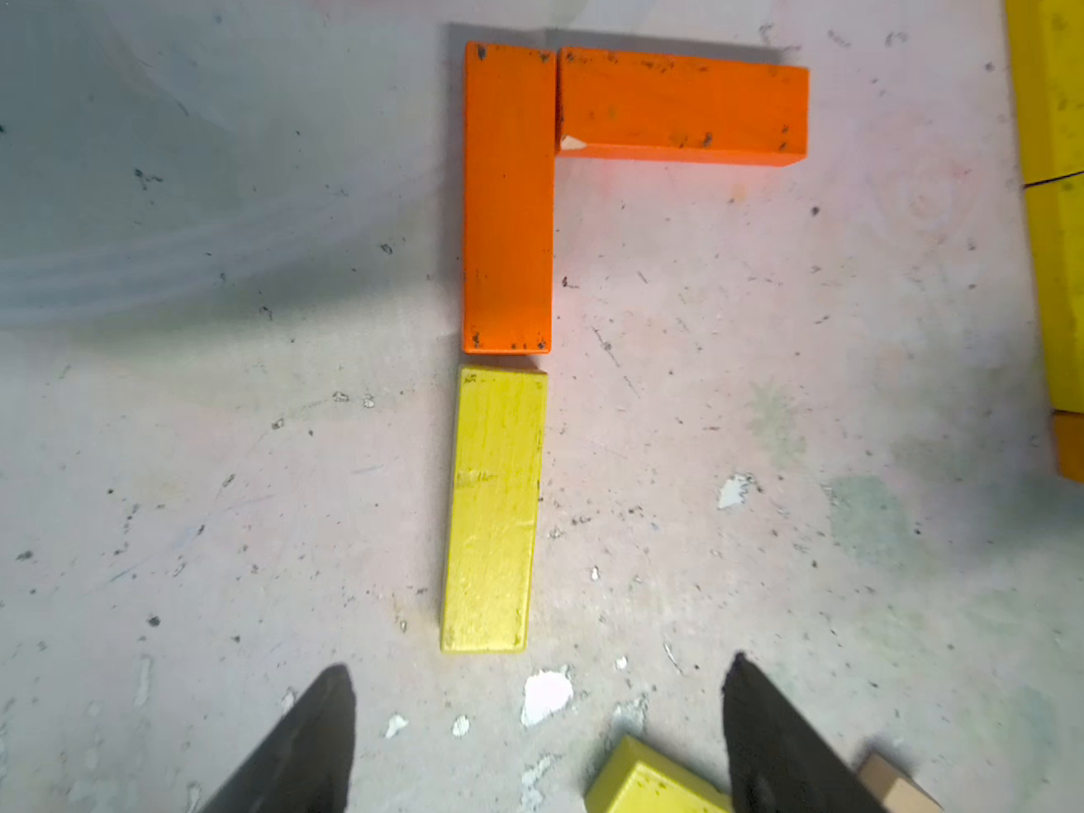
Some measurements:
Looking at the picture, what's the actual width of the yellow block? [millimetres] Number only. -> 29
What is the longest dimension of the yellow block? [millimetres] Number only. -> 88
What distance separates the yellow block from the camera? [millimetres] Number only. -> 180
